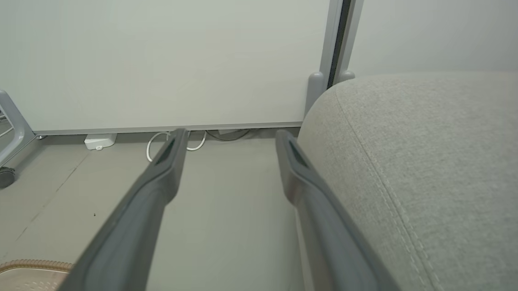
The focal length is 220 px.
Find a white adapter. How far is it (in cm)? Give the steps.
Pixel: (99, 141)
Opposite edges: (84, 142), (114, 141)
Apparent size = sqrt((114 - 84)^2 + (142 - 141)^2) = 30 px
Actual size ≈ 9.9 cm
Depth = focal length * actual size / apparent size = 220 * 9.9 / 30 = 72.6 cm
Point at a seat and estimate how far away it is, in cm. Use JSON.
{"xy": [436, 153], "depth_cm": 18.5}
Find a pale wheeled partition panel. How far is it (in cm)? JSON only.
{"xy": [148, 43], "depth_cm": 57.3}
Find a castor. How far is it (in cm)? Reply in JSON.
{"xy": [1, 178], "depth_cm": 64.6}
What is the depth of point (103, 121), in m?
0.727
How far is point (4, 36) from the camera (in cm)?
56.9
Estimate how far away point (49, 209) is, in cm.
58.9
